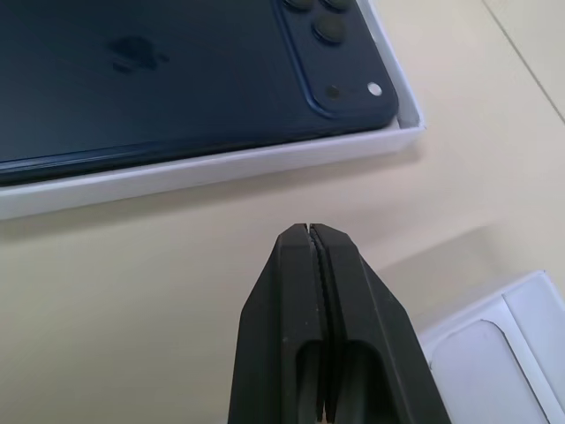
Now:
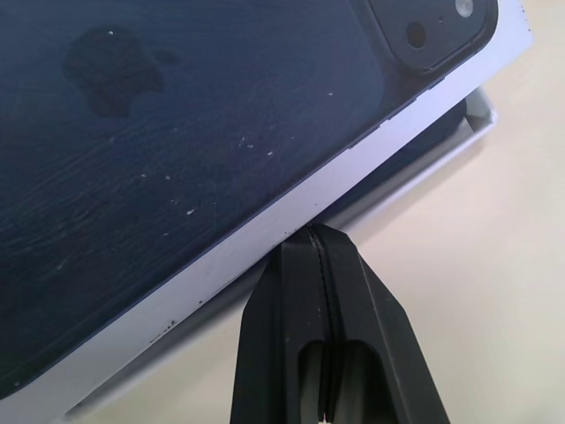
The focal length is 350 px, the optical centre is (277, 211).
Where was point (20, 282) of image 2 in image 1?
out of view
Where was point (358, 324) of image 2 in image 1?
on the gripper
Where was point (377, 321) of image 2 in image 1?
on the gripper
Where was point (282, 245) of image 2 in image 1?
on the gripper
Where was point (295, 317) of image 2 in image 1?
on the gripper
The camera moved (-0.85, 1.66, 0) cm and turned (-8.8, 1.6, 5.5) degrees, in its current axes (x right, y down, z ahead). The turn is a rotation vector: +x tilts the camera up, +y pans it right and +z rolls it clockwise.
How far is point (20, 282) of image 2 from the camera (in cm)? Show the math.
Match in image 1: out of view, so can't triangulate
Depth by eye: about 6.9 cm
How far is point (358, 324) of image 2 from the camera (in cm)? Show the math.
Match in image 1: it moves with the camera, so can't triangulate
Depth by eye: about 6.1 cm
